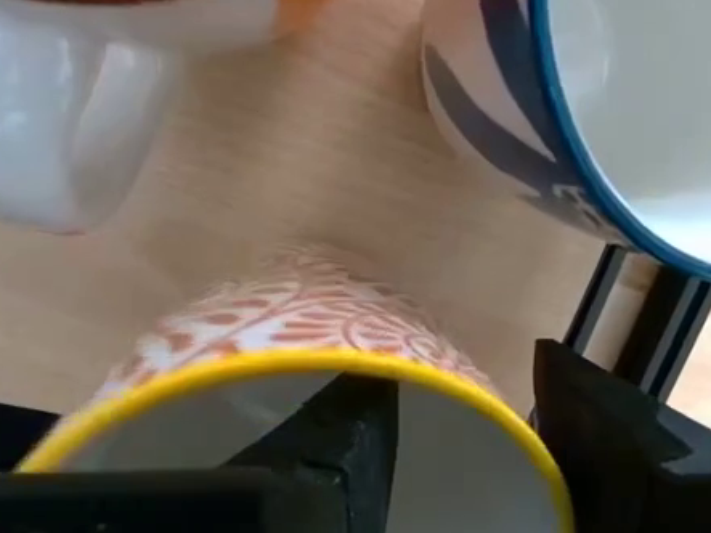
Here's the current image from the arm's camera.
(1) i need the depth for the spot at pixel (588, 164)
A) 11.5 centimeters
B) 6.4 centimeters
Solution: B) 6.4 centimeters
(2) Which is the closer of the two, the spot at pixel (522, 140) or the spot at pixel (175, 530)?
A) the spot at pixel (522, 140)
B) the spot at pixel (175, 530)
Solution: B) the spot at pixel (175, 530)
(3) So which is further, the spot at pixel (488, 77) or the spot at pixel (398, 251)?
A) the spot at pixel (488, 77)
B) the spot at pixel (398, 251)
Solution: B) the spot at pixel (398, 251)
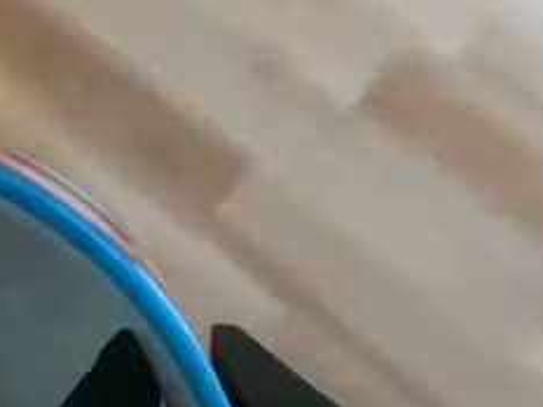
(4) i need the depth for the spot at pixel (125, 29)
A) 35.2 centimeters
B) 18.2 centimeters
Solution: A) 35.2 centimeters
